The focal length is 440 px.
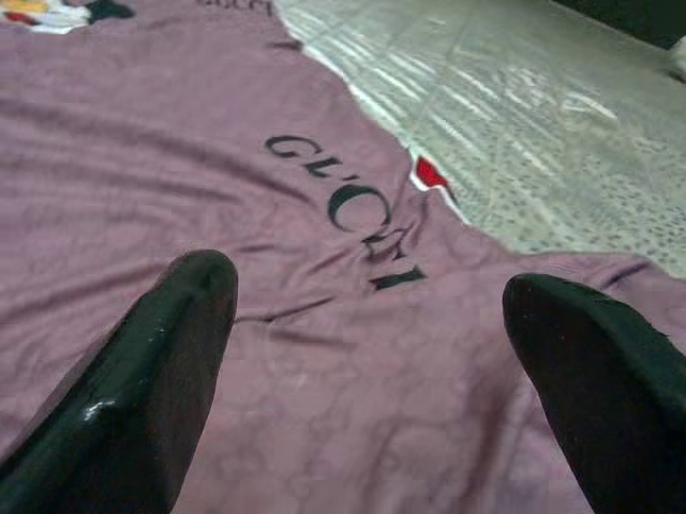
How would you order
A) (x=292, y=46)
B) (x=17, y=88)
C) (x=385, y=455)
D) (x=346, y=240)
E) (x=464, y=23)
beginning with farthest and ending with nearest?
(x=464, y=23), (x=292, y=46), (x=17, y=88), (x=346, y=240), (x=385, y=455)

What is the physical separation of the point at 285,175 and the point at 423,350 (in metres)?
0.157

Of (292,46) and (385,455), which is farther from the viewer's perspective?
(292,46)

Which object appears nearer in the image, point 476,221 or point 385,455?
point 385,455

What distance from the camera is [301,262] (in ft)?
0.764

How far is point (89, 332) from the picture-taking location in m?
0.180

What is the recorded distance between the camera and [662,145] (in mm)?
622

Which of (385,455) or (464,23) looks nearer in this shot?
(385,455)

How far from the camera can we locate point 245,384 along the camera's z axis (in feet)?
0.564

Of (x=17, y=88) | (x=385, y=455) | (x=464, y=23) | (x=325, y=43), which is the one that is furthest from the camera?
(x=464, y=23)

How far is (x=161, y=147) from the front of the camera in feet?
0.961

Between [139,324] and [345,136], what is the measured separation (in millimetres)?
320

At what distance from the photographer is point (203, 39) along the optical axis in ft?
1.573

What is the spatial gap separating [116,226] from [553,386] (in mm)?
226

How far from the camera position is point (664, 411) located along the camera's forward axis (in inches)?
2.26

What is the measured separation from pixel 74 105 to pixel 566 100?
2.196ft

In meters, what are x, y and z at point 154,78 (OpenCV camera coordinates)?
(-0.168, -0.154, 0.385)

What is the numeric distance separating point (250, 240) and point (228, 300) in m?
0.147

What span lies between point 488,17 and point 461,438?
1133 mm

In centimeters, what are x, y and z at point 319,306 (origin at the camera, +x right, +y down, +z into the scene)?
(-1.2, 2.6, 21.3)

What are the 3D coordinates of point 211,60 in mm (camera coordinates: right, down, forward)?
(-135, -196, 442)

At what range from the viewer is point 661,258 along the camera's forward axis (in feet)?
1.259

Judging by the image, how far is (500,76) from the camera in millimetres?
694
